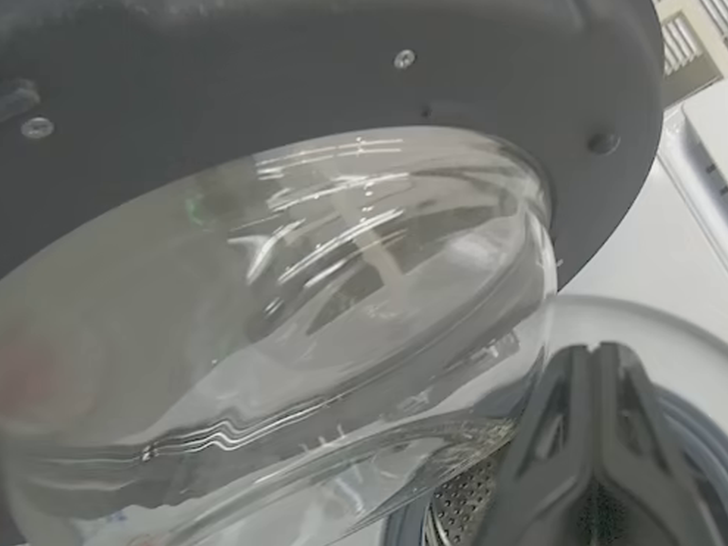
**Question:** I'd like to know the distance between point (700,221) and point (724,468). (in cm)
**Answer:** 19.6 cm.

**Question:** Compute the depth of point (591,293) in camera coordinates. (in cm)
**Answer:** 54.3 cm.

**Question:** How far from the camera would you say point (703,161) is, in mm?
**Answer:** 541 mm.

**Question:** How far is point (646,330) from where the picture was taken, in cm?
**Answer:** 53.7 cm.

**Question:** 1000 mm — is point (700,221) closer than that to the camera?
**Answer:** Yes.

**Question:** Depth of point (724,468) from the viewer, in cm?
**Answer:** 51.0 cm.

